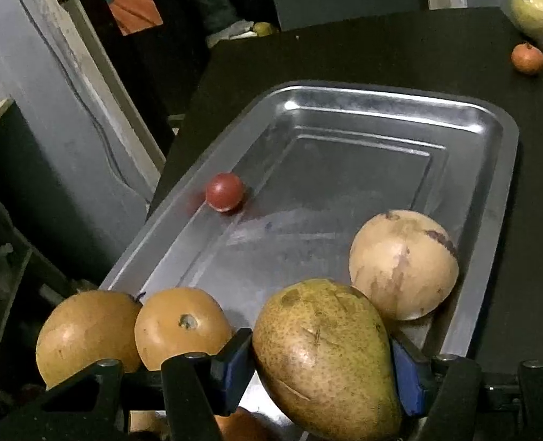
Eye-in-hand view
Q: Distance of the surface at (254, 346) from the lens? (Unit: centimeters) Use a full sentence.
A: The distance from the camera to the surface at (254, 346) comes out to 12.6 cm.
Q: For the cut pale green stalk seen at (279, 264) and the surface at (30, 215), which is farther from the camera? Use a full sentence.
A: I can't find the cut pale green stalk in this picture.
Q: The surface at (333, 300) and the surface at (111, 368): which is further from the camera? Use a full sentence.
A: Of the surface at (333, 300) and the surface at (111, 368), the one farther from the camera is the surface at (333, 300).
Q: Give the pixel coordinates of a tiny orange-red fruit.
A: (528, 58)
